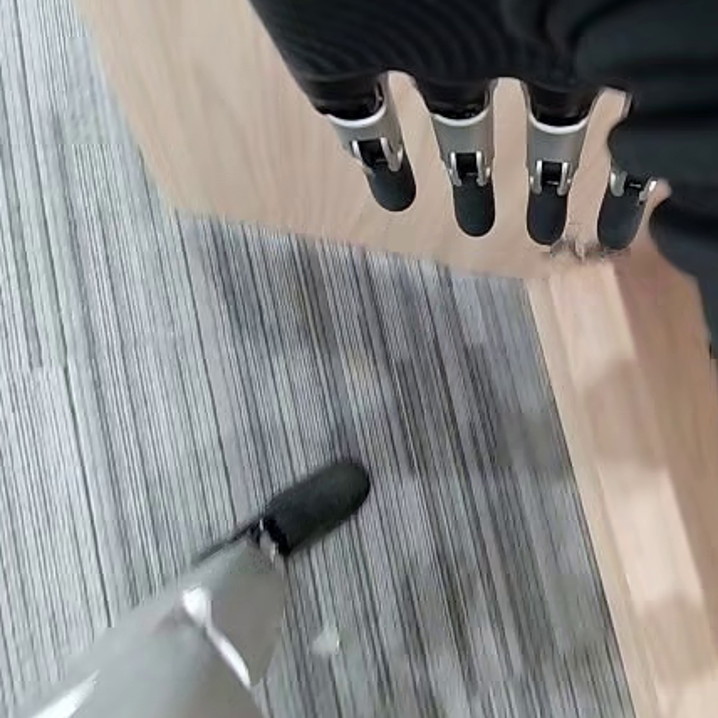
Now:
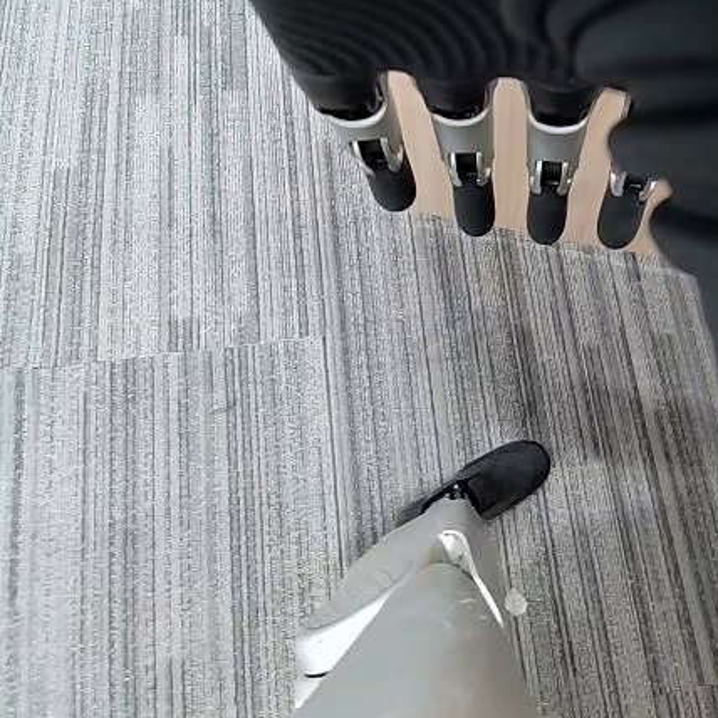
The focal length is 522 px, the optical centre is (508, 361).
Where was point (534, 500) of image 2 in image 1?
[346, 528]
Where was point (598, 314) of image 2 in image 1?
[410, 326]
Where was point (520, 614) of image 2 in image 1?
[334, 650]
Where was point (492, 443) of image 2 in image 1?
[296, 475]
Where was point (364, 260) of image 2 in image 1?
[116, 266]
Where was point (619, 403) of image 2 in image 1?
[433, 418]
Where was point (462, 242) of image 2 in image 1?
[248, 246]
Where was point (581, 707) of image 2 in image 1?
out of view
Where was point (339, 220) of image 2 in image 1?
[76, 214]
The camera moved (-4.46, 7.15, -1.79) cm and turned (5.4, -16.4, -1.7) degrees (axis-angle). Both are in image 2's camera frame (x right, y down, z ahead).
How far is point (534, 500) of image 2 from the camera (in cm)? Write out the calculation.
In image 1: (346, 528)
Lens distortion: small
Without the rotation = (346, 528) rotated by (-5.4, 16.4, 1.7) degrees = (492, 572)
Disparity in y = 572 - 500 = 72 px
Pixels from centre = 572 - 361 = 211 px
Depth = (focal length * move down - pixels from centre * move ahead) / disparity = (522 * 7.15 - 211 * (-1.79)) / 72 = (3732.3 - (-377.69)) / 72 = 4109.99 / 72 = 57.1 cm
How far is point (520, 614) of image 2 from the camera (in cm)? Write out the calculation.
In image 1: (334, 650)
Lens distortion: small
Without the rotation = (334, 650) rotated by (-5.4, 16.4, 1.7) degrees = (475, 696)
Disparity in y = 696 - 614 = 82 px
Pixels from centre = 696 - 361 = 335 px
Depth = (focal length * move down - pixels from centre * move ahead) / disparity = (522 * 7.15 - 335 * (-1.79)) / 82 = (3732.3 - (-599.65)) / 82 = 4331.95 / 82 = 52.8 cm
